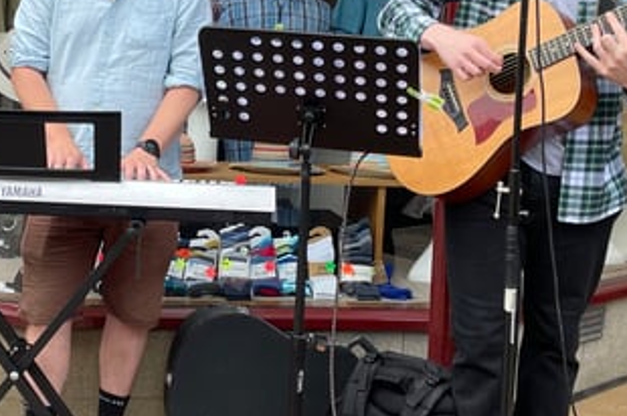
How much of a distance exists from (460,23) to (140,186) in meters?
1.06

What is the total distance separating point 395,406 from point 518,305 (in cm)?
66

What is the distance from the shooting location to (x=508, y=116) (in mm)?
3104

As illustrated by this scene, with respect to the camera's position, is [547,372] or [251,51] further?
[547,372]

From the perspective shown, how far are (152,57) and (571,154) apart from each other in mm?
1187

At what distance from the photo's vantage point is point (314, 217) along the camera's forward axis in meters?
4.68

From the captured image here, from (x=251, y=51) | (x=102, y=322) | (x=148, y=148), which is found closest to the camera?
(x=251, y=51)

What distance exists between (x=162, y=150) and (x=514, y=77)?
994 millimetres

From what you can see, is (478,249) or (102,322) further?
(102,322)

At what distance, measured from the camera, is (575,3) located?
3150 millimetres

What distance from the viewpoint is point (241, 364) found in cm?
391

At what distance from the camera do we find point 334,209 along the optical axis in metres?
4.79

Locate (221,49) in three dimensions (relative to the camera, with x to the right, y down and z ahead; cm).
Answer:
(-21, -36, 281)

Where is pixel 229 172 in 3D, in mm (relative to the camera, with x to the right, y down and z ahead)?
(-320, -134, 4672)

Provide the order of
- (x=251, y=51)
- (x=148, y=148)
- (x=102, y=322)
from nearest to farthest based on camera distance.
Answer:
(x=251, y=51), (x=148, y=148), (x=102, y=322)

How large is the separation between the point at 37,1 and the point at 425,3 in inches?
44.0

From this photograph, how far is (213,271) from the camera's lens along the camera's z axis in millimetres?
4365

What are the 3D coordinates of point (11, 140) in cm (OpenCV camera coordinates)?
(-71, -16, 284)

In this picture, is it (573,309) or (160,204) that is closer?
(160,204)

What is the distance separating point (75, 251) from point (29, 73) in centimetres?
53

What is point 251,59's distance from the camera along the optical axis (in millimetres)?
2806

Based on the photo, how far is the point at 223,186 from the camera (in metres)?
2.82

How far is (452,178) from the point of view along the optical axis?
319cm
